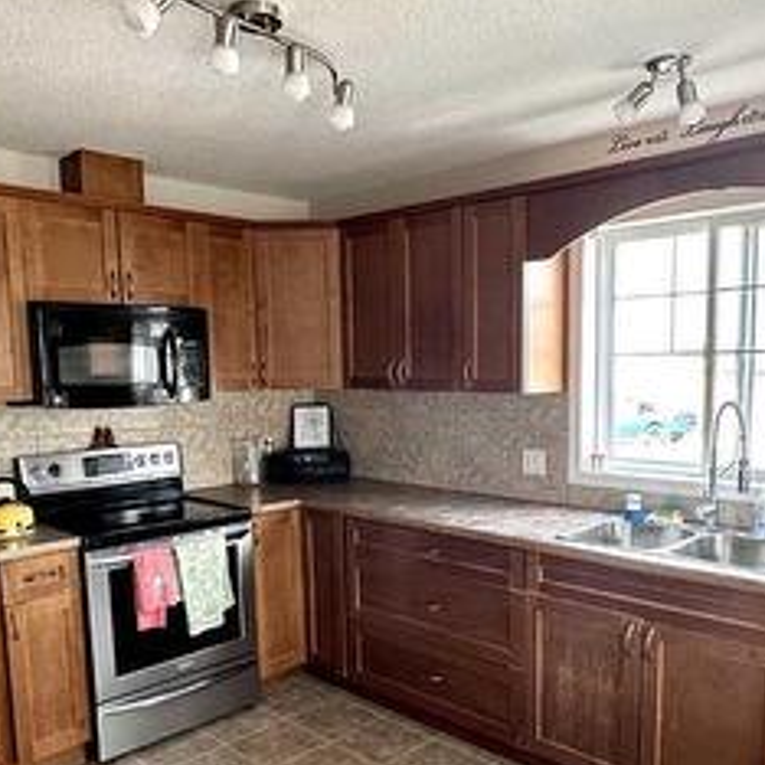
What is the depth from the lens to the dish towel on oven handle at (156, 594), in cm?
291.4
